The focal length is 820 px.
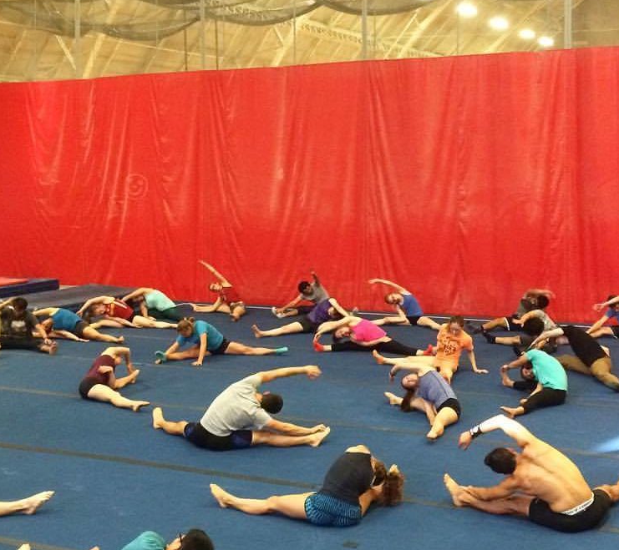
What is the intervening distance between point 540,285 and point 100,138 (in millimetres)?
8878

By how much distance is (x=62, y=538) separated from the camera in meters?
5.55

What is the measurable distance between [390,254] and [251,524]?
8345 mm

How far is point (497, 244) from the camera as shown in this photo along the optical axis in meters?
12.9

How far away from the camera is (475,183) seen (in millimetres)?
12948

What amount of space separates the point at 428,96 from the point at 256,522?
9065mm

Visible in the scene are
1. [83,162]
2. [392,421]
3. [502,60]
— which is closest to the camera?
[392,421]

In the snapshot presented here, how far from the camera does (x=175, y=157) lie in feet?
50.6

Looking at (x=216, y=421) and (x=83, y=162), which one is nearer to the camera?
(x=216, y=421)

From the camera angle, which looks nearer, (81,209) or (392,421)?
(392,421)

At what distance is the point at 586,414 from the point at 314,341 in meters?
4.20

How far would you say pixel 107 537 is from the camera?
18.3 ft

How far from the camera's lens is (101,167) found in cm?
1608

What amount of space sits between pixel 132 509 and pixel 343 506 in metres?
1.56

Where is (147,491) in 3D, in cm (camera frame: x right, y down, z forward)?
(-123, 165, 634)

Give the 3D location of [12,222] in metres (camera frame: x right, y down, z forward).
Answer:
(-6.11, -1.09, 16.95)

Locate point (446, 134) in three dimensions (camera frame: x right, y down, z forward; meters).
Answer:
(2.21, -2.27, 13.11)

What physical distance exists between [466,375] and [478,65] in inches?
222

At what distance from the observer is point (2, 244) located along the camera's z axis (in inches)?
672

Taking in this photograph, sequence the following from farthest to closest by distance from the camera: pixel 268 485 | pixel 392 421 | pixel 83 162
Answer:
pixel 83 162, pixel 392 421, pixel 268 485

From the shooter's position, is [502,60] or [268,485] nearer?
[268,485]

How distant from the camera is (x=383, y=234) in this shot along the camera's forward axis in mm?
13680

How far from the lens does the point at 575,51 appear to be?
1223 cm
